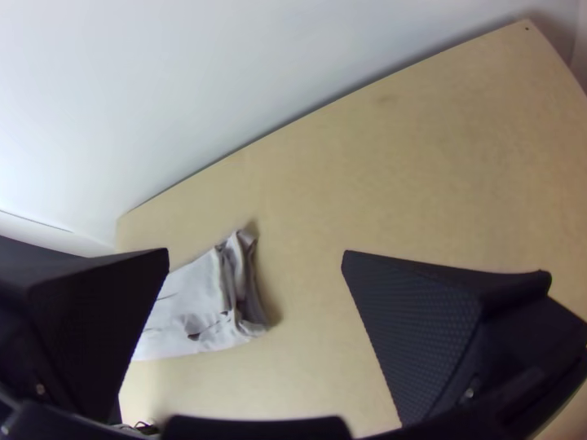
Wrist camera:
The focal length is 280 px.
further back: the shirt at pixel 225,298 or the point at 76,227: the point at 76,227
the point at 189,319 depth from viewpoint: 51.9 centimeters
the point at 152,383 rearward offset from the point at 220,115: 8.6 centimeters
lens-to-point at 306,310 distance: 38.7 centimeters
